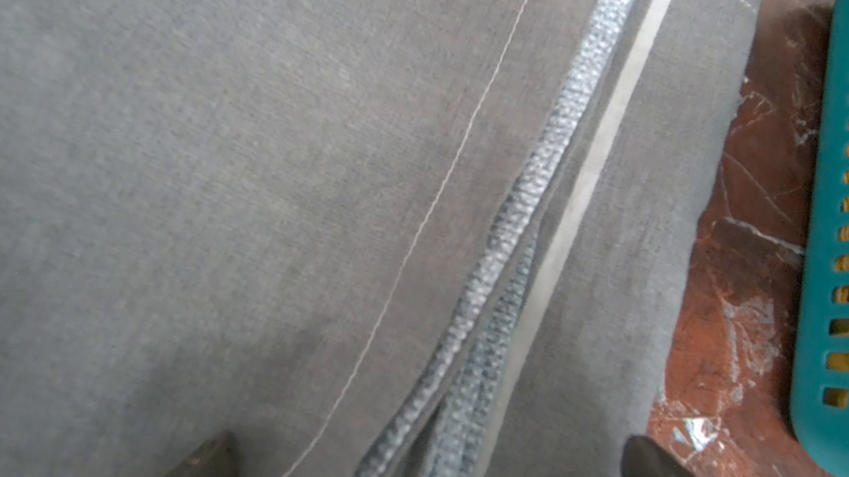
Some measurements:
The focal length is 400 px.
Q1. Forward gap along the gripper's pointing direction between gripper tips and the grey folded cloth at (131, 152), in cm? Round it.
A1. 3 centimetres

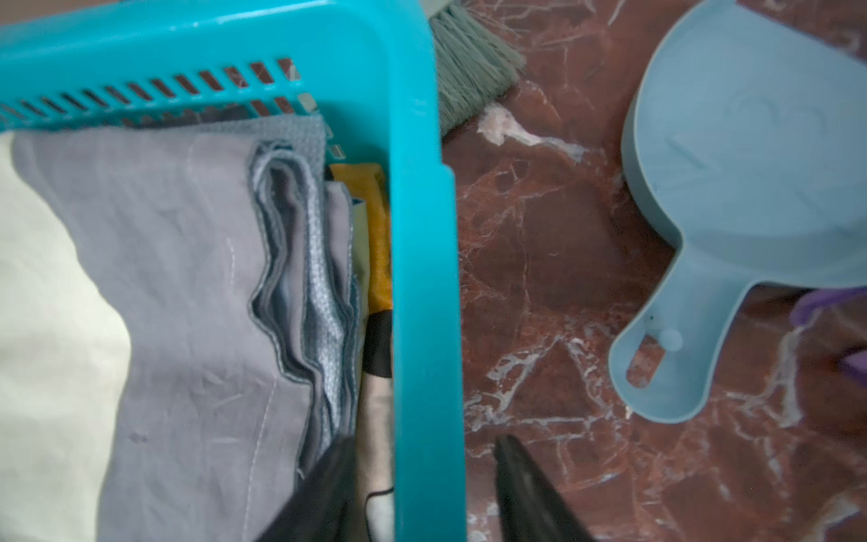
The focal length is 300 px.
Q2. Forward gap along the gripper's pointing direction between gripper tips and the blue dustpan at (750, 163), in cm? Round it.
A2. 10 centimetres

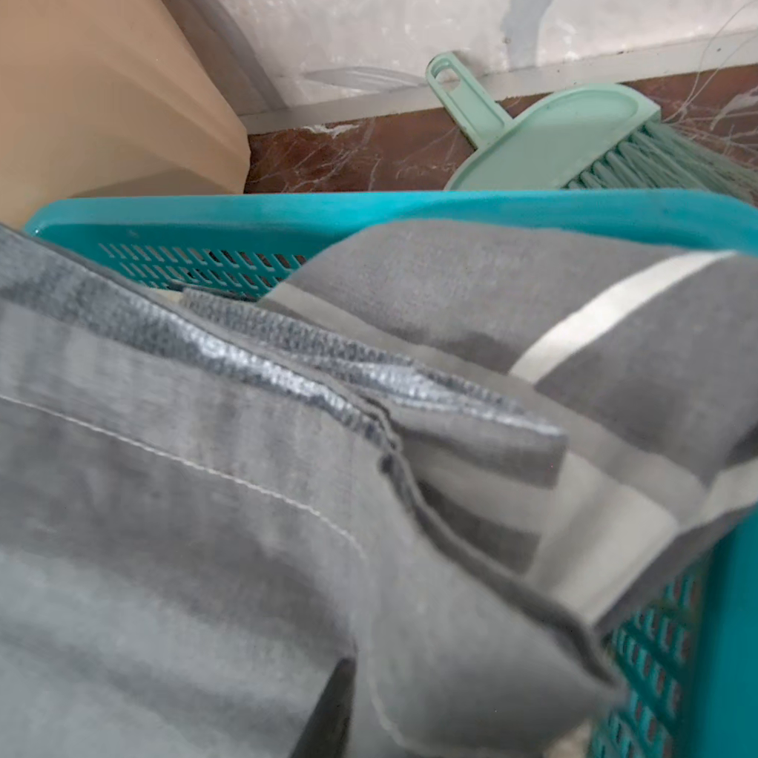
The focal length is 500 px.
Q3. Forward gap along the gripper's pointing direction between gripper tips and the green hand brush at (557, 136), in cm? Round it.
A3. 23 centimetres

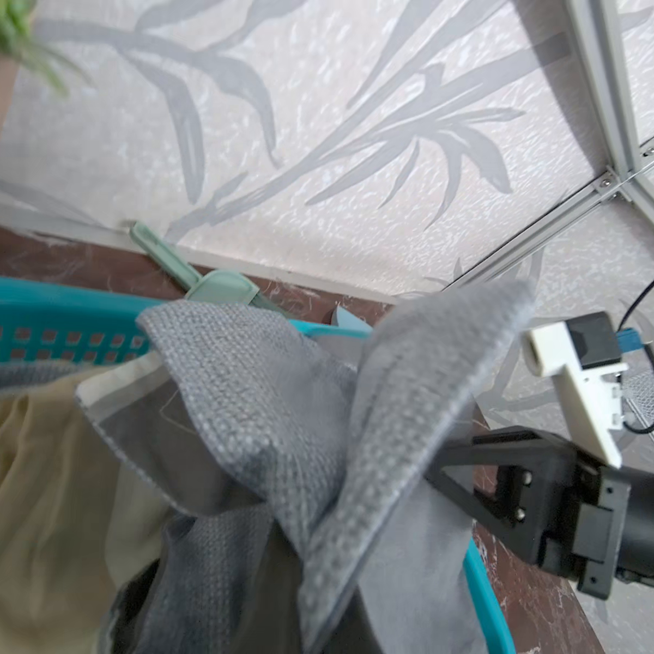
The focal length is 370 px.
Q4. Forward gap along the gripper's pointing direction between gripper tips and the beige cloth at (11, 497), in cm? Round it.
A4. 2 centimetres

